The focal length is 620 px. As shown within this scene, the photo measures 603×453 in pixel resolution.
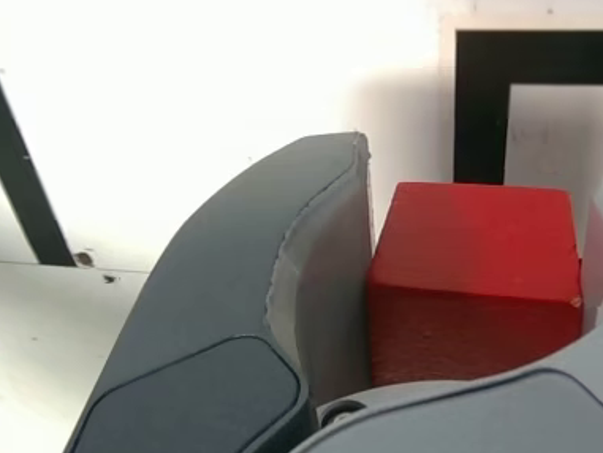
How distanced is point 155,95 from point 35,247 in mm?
110

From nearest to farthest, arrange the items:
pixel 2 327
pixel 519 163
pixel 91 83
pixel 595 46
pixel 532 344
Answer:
pixel 532 344 → pixel 595 46 → pixel 519 163 → pixel 91 83 → pixel 2 327

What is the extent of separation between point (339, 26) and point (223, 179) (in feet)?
0.26

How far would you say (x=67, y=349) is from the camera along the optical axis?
334mm

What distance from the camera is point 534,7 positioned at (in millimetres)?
176

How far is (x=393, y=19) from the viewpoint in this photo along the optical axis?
0.621 feet

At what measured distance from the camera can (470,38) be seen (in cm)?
18.6

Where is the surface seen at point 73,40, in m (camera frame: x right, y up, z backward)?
(-0.080, 0.066, -0.224)

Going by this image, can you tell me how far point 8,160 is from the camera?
0.27 meters

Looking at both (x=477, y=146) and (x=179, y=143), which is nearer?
(x=477, y=146)

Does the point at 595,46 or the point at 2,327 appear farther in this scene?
the point at 2,327

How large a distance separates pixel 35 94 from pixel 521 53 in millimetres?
178

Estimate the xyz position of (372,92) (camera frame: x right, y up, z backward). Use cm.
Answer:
(2.4, 4.5, -20.6)

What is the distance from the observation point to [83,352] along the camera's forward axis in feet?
1.09

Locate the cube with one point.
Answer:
[477, 279]

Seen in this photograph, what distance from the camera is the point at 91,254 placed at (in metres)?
0.29

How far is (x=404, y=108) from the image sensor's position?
20.6 cm

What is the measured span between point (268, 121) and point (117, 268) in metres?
0.11
